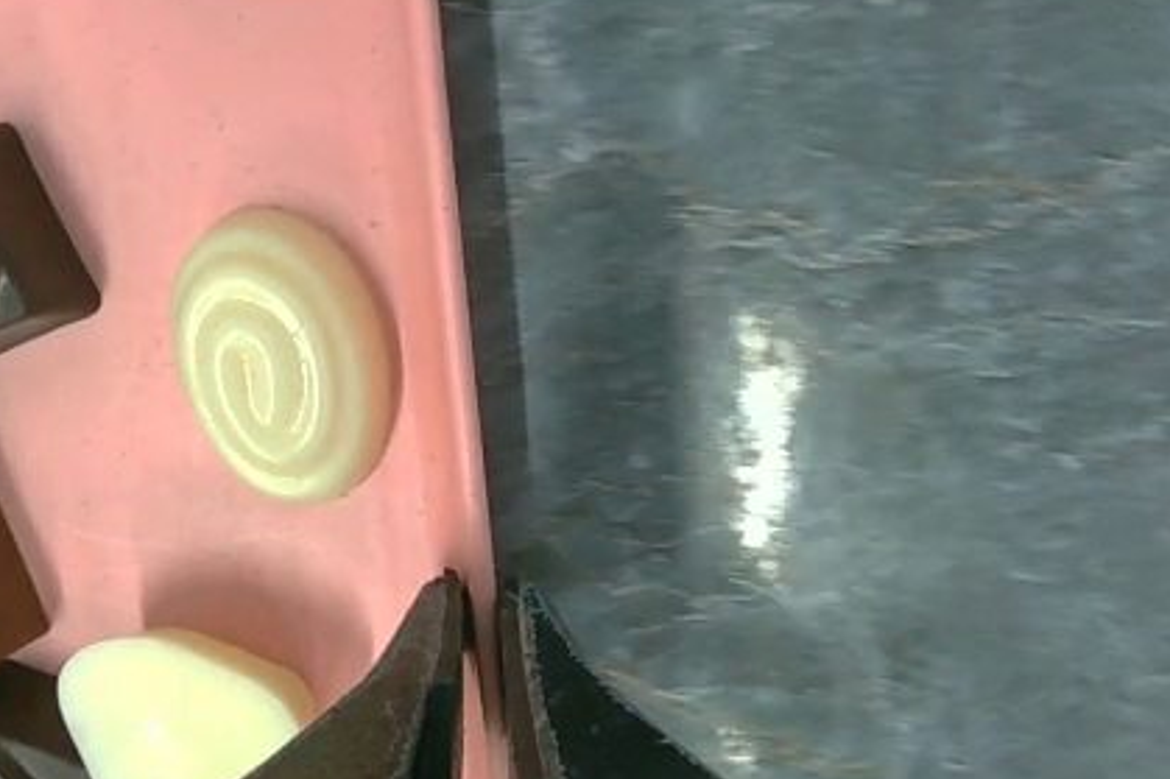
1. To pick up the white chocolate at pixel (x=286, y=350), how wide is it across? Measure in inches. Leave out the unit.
1.1
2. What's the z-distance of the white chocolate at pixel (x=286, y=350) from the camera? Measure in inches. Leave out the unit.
5.3
